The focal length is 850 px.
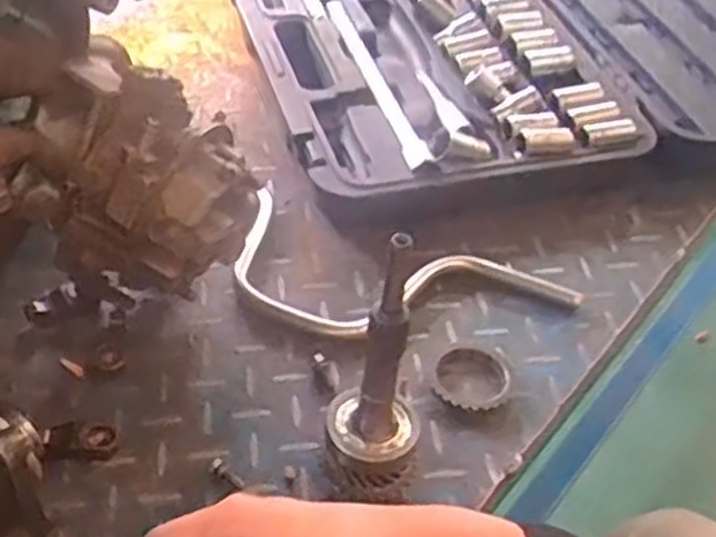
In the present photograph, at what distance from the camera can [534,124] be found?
2.239 ft

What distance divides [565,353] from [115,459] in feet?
1.001

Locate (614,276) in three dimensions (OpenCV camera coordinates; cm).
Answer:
(18.3, 0.8, 64.0)

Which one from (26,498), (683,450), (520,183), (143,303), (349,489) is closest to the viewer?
(26,498)

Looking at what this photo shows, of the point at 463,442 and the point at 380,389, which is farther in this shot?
the point at 463,442

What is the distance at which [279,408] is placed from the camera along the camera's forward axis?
52.1 cm

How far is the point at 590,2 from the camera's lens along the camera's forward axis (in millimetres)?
902

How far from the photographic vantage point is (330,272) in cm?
61.8

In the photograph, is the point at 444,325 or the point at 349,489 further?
the point at 444,325

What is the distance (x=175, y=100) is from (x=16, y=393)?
0.672ft

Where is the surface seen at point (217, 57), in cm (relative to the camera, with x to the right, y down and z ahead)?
(-13.6, -20.0, 82.2)

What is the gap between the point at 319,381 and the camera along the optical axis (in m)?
0.539

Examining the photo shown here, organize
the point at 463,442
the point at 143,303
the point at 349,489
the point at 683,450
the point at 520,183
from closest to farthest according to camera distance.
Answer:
1. the point at 349,489
2. the point at 463,442
3. the point at 143,303
4. the point at 520,183
5. the point at 683,450

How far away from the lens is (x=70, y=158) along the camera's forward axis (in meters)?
0.512

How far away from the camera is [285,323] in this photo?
1.879 feet

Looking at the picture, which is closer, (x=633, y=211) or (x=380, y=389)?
(x=380, y=389)

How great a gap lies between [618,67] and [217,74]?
359 millimetres

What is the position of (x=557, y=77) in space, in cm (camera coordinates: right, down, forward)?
(16.5, -15.8, 76.0)

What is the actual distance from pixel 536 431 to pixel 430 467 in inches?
3.03

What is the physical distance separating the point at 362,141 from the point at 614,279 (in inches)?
8.46

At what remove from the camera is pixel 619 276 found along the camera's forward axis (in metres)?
0.641

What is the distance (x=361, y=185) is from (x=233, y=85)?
0.221 metres

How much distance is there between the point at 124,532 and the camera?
445 millimetres
